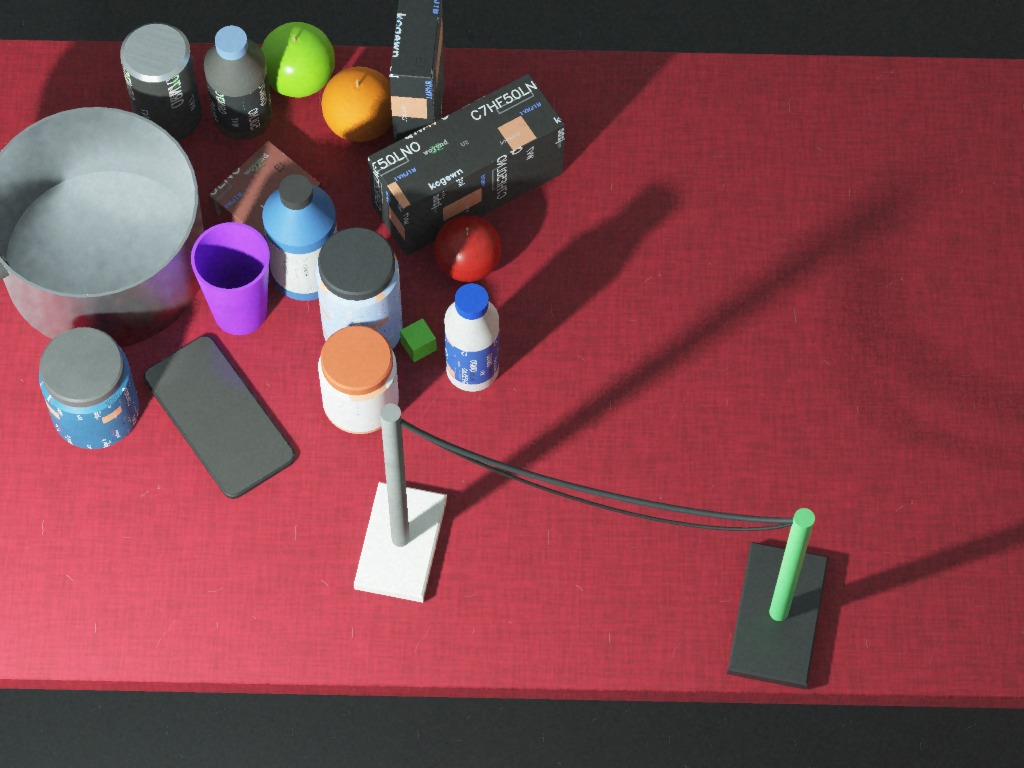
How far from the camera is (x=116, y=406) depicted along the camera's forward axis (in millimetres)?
2501

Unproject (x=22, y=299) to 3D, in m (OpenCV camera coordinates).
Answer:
(-0.453, -0.078, 2.560)

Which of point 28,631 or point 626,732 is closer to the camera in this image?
point 28,631

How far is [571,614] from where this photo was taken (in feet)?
8.191

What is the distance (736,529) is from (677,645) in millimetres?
195

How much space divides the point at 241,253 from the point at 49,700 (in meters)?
0.996

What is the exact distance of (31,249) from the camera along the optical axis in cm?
264.6

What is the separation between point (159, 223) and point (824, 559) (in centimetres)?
71.4

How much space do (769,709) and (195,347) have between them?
1.079 meters

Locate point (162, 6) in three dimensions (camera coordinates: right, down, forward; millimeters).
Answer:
(-481, -519, 3799)

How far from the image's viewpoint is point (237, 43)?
101.94 inches

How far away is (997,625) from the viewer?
2495 mm

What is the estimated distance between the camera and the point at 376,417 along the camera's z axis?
254.0 centimetres

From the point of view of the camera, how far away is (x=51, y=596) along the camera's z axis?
2500mm

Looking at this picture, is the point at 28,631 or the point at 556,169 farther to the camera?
the point at 556,169

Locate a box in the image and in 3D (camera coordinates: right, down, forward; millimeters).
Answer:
(417, 66), at (-87, -292, 2537)

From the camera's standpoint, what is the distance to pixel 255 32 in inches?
148.89

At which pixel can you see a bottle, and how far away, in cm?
(238, 85), 261.5 cm
